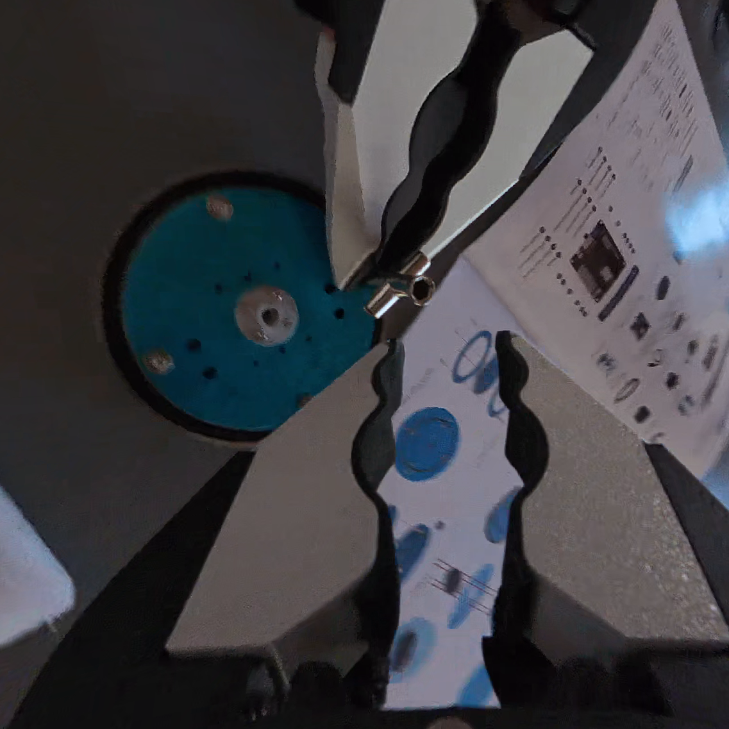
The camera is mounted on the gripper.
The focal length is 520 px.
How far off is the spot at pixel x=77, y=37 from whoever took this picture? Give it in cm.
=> 17.4 cm.
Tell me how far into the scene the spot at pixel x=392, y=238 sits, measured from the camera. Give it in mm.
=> Roughly 183 mm from the viewpoint.
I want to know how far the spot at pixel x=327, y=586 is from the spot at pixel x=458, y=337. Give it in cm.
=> They're about 19.4 cm apart.
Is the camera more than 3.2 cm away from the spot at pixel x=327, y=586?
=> yes
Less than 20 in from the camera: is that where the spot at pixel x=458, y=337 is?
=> yes
